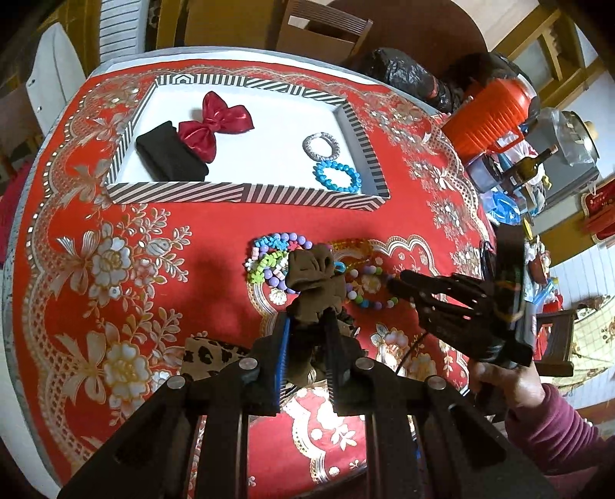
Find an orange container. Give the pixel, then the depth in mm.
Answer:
(488,119), 362 mm

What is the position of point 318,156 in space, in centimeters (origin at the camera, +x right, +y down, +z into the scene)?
(1.4, -14.1, 30.8)

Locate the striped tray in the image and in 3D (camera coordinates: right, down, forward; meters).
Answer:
(246,192), at (-0.061, -0.065, 0.225)

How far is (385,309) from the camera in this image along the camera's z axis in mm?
266

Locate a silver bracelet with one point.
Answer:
[321, 146]

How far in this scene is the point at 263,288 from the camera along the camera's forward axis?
22.2 cm

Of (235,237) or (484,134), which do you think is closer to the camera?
(235,237)

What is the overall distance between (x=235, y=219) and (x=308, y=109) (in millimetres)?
263

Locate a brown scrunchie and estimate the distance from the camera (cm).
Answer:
[311, 276], 12.7 cm

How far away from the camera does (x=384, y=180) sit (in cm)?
29.3

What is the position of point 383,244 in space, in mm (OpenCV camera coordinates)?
(100, -18, 302)

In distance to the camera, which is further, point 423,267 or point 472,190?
point 472,190

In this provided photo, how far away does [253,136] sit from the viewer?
0.285 meters

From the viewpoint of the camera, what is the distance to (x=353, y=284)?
0.860 ft

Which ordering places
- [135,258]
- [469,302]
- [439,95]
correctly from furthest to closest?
1. [439,95]
2. [469,302]
3. [135,258]

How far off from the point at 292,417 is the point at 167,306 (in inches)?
6.05

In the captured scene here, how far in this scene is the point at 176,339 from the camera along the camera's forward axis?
0.174 meters

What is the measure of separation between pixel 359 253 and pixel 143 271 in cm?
23.8

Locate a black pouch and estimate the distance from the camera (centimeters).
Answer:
[169,157], 19.2 centimeters

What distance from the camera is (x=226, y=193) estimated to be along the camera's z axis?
220mm

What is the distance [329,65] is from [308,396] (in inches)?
29.09

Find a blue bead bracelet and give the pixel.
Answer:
(336, 177)

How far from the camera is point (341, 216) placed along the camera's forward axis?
29.1cm
